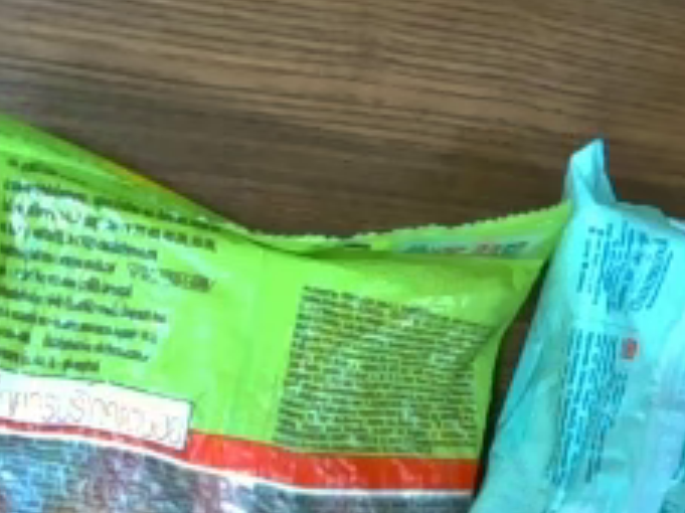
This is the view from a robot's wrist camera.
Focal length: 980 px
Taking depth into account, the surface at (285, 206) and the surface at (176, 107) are 0.038 m apart.
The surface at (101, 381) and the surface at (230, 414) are 0.031 m apart.
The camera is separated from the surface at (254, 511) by 0.237 m.
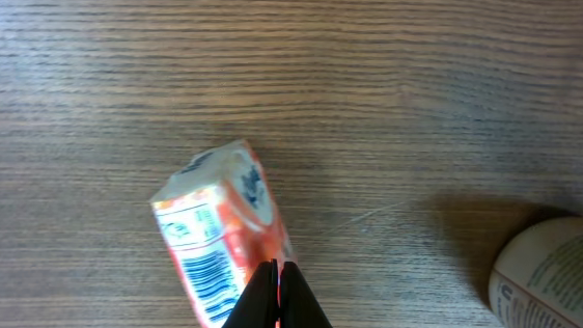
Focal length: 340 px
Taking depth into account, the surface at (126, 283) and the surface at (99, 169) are 0.056 m apart.
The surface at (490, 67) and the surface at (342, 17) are 0.067 m apart.
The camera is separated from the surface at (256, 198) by 0.115 m.
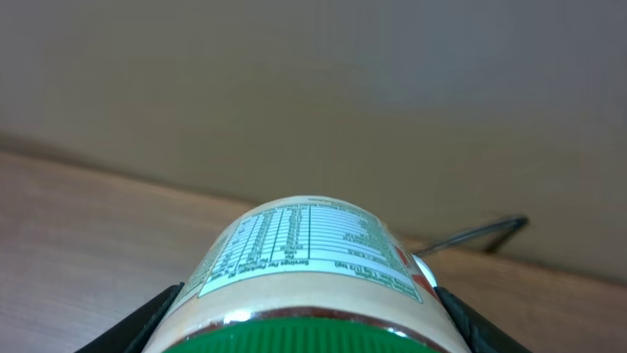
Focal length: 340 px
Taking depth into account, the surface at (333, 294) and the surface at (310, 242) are 0.018 m apart.
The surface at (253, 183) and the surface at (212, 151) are 0.051 m apart.
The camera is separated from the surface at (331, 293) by 0.062 m.
